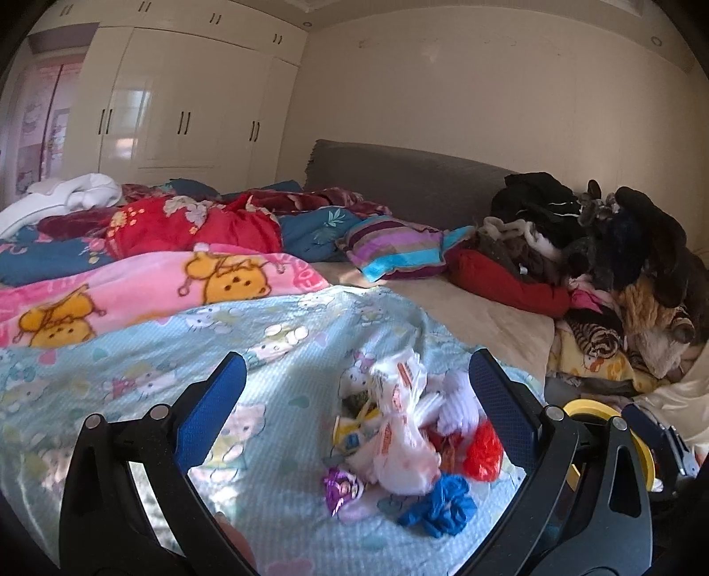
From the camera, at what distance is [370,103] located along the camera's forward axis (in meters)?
2.006

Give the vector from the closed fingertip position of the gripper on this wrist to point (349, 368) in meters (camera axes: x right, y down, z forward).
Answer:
(-0.006, 0.094, 0.264)

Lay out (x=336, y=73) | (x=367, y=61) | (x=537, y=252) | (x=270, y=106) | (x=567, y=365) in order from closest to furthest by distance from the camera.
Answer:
1. (x=567, y=365)
2. (x=537, y=252)
3. (x=367, y=61)
4. (x=336, y=73)
5. (x=270, y=106)

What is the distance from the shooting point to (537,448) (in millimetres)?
54

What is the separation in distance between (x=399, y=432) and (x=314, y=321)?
32.9cm

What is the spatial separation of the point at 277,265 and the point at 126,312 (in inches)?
13.39

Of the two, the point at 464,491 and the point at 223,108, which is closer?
the point at 464,491

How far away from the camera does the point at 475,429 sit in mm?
257

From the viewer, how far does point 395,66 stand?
1.772 meters

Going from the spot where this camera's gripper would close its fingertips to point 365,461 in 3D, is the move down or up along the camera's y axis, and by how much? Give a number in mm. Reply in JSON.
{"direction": "down", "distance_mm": 146}

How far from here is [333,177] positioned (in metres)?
2.076

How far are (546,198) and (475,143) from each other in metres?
0.840

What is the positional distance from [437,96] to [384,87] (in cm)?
50.8

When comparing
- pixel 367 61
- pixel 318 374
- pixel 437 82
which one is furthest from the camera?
pixel 367 61

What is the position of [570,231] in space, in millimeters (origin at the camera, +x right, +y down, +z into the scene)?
(876, -203, 835)

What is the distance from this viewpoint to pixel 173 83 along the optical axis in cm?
152.9

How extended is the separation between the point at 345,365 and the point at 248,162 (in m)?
2.789

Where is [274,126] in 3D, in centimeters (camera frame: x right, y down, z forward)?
(-88.1, -171.7, 257.8)

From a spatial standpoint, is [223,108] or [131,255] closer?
[131,255]

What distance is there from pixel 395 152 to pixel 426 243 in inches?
46.86

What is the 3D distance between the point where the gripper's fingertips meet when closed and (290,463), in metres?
0.203

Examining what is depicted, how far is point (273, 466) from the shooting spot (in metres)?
0.229

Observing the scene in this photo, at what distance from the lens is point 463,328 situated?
643 millimetres

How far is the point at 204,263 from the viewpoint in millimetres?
481

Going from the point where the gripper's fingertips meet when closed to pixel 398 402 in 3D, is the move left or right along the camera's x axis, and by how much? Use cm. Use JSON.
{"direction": "right", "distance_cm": 4.5}

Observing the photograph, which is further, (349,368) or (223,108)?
(223,108)

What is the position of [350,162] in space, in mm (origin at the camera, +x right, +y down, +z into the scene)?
(-30, -937, 1994)
